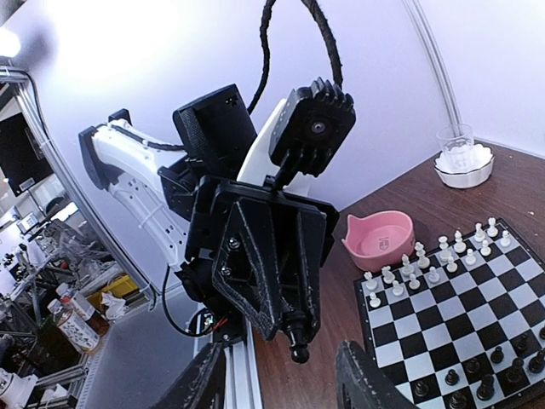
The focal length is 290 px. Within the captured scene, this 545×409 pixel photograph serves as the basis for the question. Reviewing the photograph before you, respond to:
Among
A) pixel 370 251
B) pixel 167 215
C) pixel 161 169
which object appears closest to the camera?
pixel 161 169

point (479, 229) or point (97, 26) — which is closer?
point (479, 229)

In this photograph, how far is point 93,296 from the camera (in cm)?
78.4

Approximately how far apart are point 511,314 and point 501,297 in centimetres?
3.0

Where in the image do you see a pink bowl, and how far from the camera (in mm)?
[379,241], 515 mm

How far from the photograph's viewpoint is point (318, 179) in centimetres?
71.8

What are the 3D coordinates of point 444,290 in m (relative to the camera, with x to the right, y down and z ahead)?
(0.230, 0.122, 0.340)

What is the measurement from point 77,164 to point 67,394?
58.9 cm

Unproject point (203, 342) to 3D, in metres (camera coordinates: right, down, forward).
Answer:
(-0.144, 0.273, 0.508)

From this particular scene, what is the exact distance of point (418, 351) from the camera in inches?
11.34

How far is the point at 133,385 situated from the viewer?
465mm

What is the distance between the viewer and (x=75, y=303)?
640mm

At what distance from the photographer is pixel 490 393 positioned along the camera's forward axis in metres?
0.189

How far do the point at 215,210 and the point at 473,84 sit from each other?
751mm

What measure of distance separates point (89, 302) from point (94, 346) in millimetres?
174

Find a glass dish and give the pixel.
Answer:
[460,164]

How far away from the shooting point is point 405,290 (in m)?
0.379

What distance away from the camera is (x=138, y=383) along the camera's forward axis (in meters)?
0.463

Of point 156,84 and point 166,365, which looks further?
point 156,84
